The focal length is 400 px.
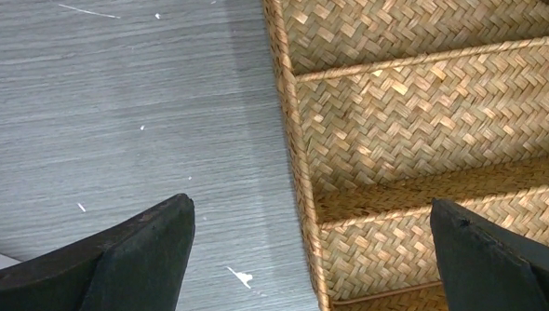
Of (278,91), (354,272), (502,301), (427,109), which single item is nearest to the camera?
(502,301)

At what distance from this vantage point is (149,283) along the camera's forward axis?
11.4cm

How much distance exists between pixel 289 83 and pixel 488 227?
0.13 meters

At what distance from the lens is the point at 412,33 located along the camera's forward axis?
0.27 meters

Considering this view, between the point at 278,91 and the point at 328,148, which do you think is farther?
the point at 328,148

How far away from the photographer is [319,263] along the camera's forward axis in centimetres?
22.9

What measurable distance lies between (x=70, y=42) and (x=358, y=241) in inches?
9.29

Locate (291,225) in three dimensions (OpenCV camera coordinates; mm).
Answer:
(13, 51, 293)

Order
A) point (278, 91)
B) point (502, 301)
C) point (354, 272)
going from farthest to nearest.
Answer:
1. point (354, 272)
2. point (278, 91)
3. point (502, 301)

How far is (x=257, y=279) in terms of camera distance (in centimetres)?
30.0

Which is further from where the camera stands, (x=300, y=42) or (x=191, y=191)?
(x=191, y=191)

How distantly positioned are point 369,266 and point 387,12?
183 mm

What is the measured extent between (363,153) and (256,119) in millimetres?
79

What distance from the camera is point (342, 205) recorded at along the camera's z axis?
25.5 centimetres

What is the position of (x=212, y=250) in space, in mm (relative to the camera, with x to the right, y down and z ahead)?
(-44, 68, 296)

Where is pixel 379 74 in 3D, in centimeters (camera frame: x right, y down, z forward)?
(7.2, -5.5, 27.1)

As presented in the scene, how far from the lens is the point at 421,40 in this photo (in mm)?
267

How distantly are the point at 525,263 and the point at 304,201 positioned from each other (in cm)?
15.7

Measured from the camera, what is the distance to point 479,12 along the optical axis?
0.26 meters

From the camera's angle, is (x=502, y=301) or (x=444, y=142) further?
(x=444, y=142)

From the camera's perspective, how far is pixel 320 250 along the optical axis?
0.23m

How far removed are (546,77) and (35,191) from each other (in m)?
0.37

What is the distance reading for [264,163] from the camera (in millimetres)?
284
